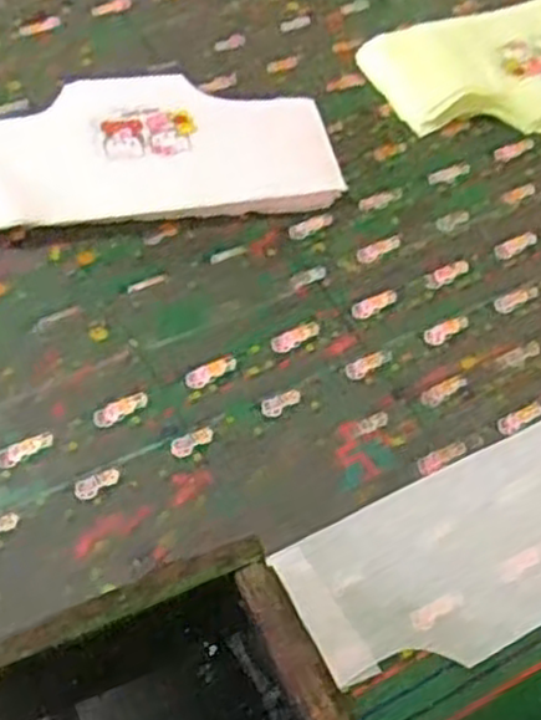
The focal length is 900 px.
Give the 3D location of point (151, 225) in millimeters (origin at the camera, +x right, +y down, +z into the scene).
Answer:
(-103, -111, 830)

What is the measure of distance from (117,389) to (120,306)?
8.3 centimetres

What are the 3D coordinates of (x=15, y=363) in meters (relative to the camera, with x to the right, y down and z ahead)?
(-0.195, 0.007, 0.717)

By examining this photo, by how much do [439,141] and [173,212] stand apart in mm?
271

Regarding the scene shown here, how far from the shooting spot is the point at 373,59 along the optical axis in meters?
0.983

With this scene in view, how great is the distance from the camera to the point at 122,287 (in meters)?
0.774

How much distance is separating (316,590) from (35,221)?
16.38 inches

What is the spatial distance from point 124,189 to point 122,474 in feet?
0.978

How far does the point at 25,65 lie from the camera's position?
0.956 metres

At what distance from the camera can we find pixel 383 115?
945 millimetres

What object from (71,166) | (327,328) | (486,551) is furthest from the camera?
(71,166)

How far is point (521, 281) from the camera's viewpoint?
80.2 centimetres

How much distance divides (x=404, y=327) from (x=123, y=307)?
0.230 metres

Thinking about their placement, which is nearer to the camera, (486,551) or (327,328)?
(486,551)

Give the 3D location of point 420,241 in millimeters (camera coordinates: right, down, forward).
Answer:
(135, -100, 833)

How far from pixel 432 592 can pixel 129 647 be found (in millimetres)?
207

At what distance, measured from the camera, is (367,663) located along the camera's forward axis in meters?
0.567

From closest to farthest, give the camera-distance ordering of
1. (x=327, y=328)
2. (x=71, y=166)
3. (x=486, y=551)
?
1. (x=486, y=551)
2. (x=327, y=328)
3. (x=71, y=166)

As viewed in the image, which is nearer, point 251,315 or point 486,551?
point 486,551

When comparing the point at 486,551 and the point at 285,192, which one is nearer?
the point at 486,551

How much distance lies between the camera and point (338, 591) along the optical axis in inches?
23.65

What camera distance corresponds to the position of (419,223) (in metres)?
0.849

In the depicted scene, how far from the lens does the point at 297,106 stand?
912 millimetres
